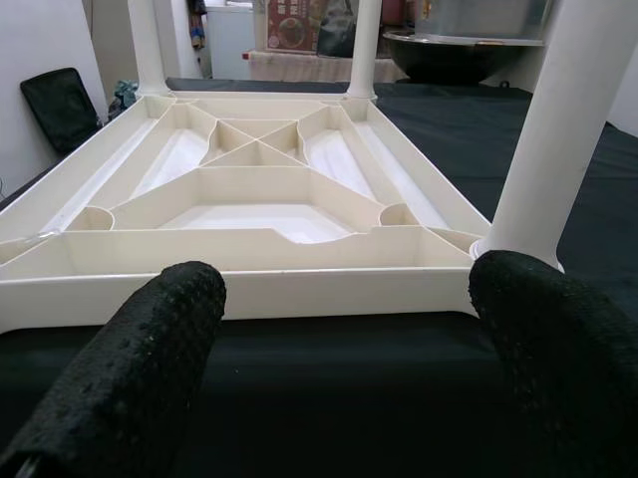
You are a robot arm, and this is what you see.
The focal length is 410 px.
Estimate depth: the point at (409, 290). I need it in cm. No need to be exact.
Its depth is about 22 centimetres.
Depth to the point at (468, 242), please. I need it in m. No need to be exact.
Its depth is about 0.26 metres.
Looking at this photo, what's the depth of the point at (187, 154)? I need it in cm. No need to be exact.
That's 46 centimetres.
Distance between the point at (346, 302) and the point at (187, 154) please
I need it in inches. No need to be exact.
13 inches
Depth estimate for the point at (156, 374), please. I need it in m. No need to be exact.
That's 0.06 metres.
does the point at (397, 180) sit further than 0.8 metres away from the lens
No
